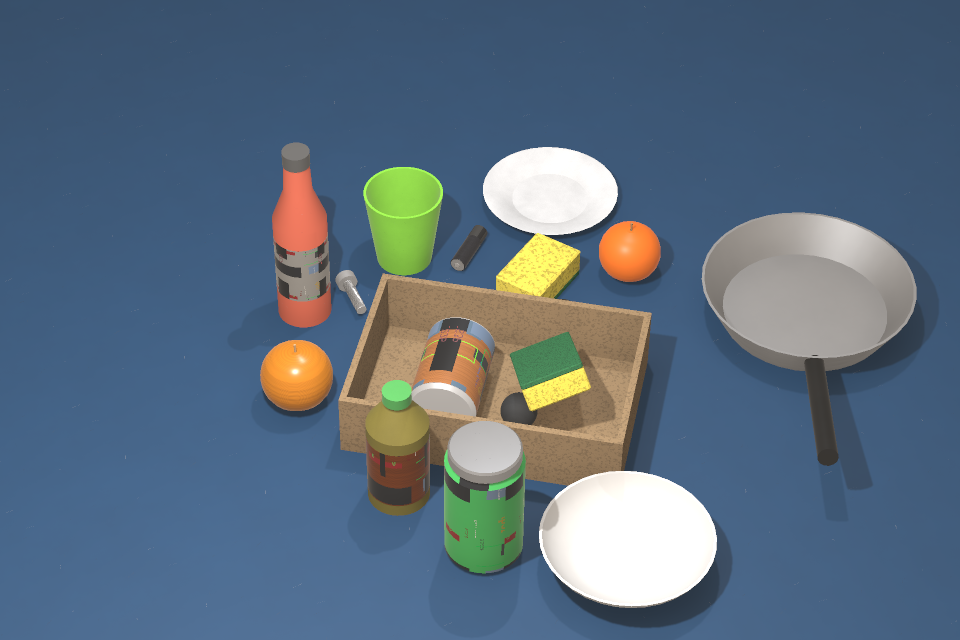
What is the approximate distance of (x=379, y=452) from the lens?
7.556 feet

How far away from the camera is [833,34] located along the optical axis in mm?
2969

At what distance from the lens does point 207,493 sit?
2.382 metres

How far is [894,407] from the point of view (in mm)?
2482

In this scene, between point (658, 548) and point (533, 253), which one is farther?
point (533, 253)

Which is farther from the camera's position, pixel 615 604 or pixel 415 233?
pixel 415 233

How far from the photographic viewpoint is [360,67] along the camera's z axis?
2909mm

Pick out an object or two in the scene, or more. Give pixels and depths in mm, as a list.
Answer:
- battery (469,248): 2636 mm
- jar (484,497): 2221 mm

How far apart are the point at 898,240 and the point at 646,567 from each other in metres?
0.599

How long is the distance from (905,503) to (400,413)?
0.542 metres

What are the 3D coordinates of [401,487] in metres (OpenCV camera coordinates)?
(-0.080, 0.171, 2.332)

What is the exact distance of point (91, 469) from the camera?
2.405m

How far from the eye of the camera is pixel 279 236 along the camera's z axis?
2480 mm

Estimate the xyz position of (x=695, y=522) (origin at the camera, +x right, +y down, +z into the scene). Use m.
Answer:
(0.220, 0.206, 2.327)

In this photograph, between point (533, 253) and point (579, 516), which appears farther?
point (533, 253)

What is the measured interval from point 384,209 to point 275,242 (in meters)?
0.184

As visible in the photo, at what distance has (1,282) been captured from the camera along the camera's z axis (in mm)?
2612

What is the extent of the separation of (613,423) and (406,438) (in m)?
0.274
